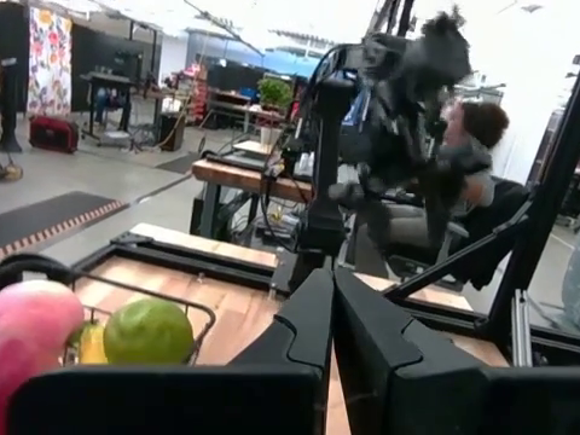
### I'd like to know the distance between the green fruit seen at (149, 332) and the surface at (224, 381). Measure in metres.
A straight line from the green fruit seen at (149, 332) to the surface at (224, 381) would be 0.32 m long.

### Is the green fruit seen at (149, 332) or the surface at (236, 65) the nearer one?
Of the green fruit seen at (149, 332) and the surface at (236, 65), the lower depth value goes to the green fruit seen at (149, 332).

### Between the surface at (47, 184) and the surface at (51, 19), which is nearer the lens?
From the camera's viewpoint, the closer of the surface at (51, 19) and the surface at (47, 184) is the surface at (47, 184).

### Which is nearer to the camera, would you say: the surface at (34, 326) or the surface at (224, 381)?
Of the surface at (34, 326) and the surface at (224, 381), the camera is closer to the surface at (224, 381).

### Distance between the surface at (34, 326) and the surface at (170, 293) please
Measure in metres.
Going straight from the surface at (34, 326) to the surface at (170, 293) covers 0.32 m.

